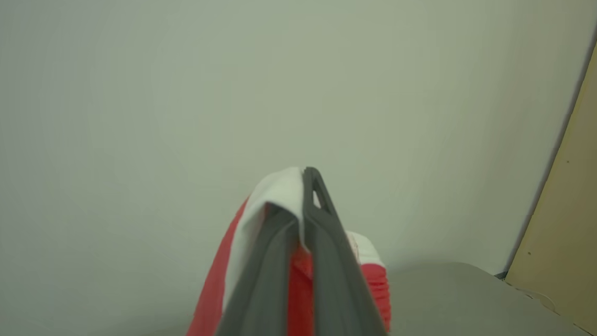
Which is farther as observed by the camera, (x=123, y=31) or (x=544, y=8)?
(x=544, y=8)

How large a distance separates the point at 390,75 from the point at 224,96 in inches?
12.11

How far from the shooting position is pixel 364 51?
0.46 metres

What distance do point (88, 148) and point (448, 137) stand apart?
69.7cm

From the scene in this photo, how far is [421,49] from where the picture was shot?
48.8 centimetres

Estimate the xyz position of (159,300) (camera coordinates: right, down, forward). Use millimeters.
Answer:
(-250, 239, 456)

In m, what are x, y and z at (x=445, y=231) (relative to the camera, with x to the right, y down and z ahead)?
(0.406, 0.176, 0.725)

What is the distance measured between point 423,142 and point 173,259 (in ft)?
1.85

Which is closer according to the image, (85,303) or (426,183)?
(85,303)

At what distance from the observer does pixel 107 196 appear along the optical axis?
1.336 ft

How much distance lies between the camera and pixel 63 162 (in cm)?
36.7

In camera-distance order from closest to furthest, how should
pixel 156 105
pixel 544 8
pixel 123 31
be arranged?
pixel 123 31, pixel 156 105, pixel 544 8

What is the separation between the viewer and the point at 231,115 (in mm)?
430

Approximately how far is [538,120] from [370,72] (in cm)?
55.4

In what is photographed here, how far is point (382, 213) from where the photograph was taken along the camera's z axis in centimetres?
62.2

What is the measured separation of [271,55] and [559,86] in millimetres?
774

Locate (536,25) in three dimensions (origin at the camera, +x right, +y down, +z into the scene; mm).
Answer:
(525, -314, 563)

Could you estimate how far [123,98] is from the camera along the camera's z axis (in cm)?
36.4

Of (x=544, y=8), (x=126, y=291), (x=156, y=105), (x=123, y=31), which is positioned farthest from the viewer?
(x=544, y=8)

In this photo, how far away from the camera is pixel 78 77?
0.33 m

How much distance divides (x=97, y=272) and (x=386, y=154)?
0.58 meters

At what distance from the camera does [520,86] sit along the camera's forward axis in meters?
0.62
